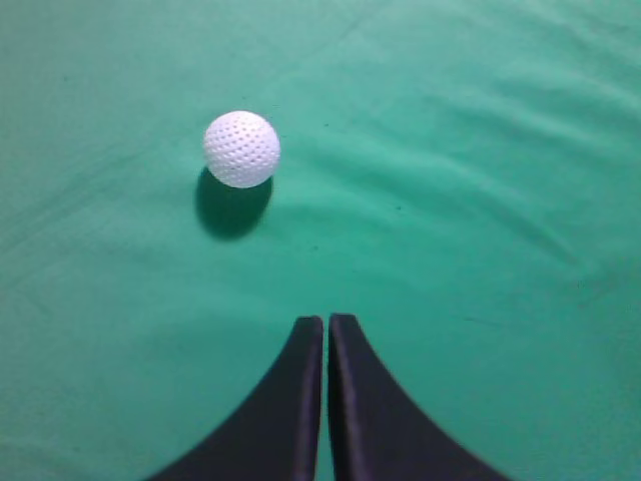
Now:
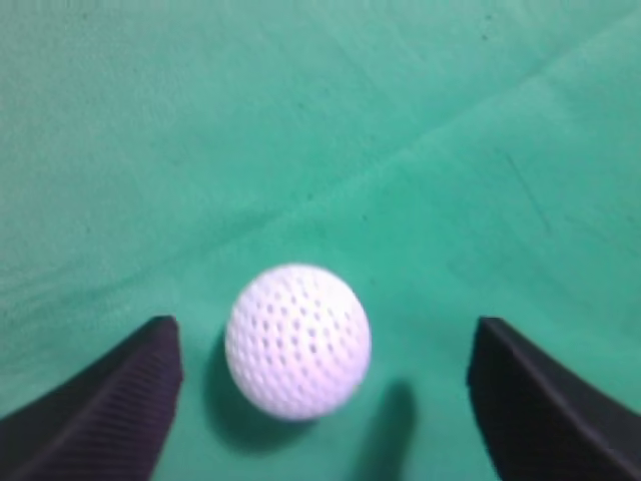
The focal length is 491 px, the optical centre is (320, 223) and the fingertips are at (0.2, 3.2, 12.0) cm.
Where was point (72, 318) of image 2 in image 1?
[117, 173]
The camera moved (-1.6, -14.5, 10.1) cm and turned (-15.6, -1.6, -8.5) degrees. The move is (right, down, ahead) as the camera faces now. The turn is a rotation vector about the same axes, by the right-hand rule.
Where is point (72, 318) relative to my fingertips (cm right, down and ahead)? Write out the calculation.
Same point in image 1: (117, 173)
Lens distortion: small
Corrected for the turn = (117, 173) rotated by (15.6, 1.6, 8.5) degrees = (139, 1)
Parallax in y = 1 - 318 = -317 px
Pixels from centre = 1 - 223 = -222 px
Depth = (focal length * move down - pixels from centre * move ahead) / parallax = (491 * (-14.5) - (-222) * 10.1) / (-317) = (-7119.5 - (-2242.2)) / (-317) = -4877.3 / (-317) = 15.4 cm
Right of the camera = (x - centre x) * depth / focal length = (72 - 320) * 15.4 / 491 = -7.8 cm
Down from the camera = (y - centre y) * depth / focal length = (318 - 223) * 15.4 / 491 = 3.0 cm
Offset = (right, down, depth) - fingertips = (-7.8, 3.0, 15.4) - (0.2, 3.2, 12.0) = (-8.0, -0.2, 3.4) cm
Between the fingers? no
